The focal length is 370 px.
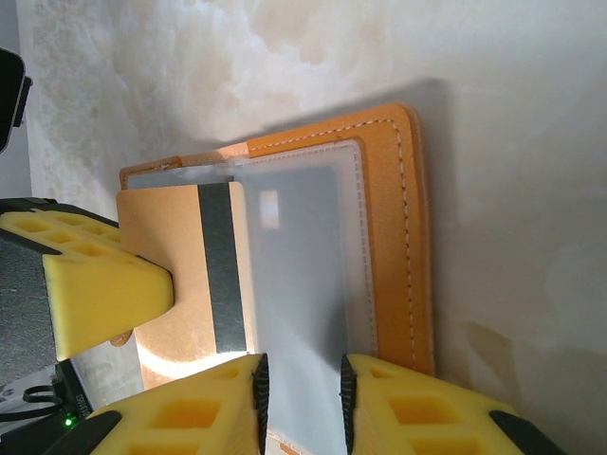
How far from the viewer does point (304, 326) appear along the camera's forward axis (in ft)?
0.340

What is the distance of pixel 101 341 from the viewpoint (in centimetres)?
12.3

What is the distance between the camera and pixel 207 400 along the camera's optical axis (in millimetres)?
69

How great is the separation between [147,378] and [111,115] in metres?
0.148

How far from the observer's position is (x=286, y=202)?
0.103m

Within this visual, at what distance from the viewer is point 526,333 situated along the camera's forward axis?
0.229 feet

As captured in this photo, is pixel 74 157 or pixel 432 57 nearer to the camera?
pixel 432 57

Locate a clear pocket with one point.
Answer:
(303, 266)

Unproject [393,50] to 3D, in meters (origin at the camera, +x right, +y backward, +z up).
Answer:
(0.020, -0.082, 0.040)

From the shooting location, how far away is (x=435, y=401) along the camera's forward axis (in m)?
0.069

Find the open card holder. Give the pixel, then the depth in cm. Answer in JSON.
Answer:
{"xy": [394, 238], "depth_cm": 8.0}

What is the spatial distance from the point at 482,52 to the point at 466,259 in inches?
1.57

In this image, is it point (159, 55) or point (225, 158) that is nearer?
point (225, 158)

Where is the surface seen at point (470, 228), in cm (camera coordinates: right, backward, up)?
(3.4, -7.5, 0.1)

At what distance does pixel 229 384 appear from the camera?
0.073 m

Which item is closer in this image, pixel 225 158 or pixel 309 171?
pixel 309 171

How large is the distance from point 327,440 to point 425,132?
0.086m

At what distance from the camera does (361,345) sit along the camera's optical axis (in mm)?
90

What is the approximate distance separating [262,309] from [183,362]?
48 millimetres
